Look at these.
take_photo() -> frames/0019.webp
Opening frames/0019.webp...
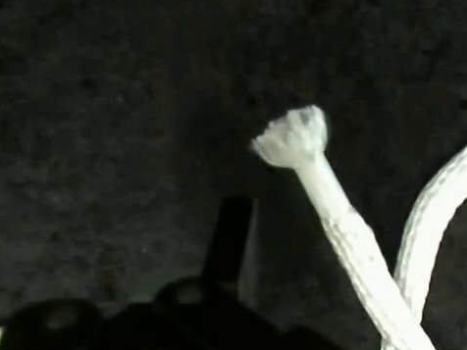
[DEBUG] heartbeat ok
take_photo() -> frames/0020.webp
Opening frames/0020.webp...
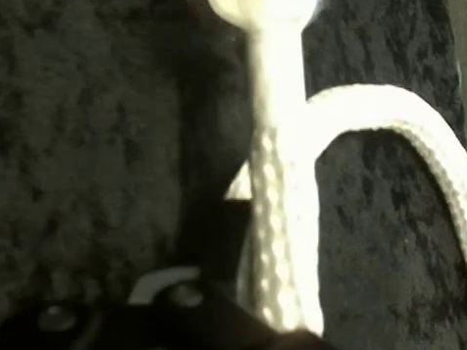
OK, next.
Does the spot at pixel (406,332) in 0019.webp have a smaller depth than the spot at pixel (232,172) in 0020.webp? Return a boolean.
False
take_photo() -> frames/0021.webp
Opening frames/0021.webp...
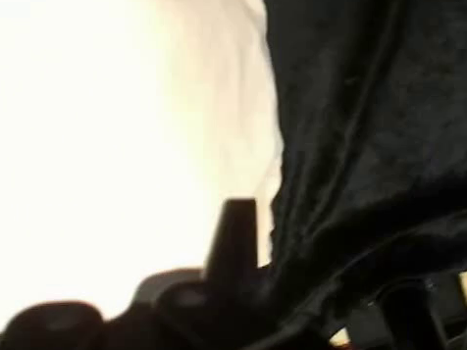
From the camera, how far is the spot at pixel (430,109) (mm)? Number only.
385
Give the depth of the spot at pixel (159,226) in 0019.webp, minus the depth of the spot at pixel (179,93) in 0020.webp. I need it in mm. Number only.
89
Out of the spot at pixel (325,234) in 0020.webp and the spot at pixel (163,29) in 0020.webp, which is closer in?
spot at pixel (163,29) in 0020.webp
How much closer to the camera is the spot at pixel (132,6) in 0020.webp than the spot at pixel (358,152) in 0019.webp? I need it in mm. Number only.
95
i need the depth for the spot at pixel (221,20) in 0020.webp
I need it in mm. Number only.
177
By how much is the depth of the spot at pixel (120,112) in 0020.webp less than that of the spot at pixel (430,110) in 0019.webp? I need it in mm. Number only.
99
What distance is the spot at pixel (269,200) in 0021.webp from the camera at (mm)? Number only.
394
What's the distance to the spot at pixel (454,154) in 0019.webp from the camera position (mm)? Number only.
258
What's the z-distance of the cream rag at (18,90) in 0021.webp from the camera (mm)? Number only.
317
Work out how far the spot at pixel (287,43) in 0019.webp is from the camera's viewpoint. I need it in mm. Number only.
242
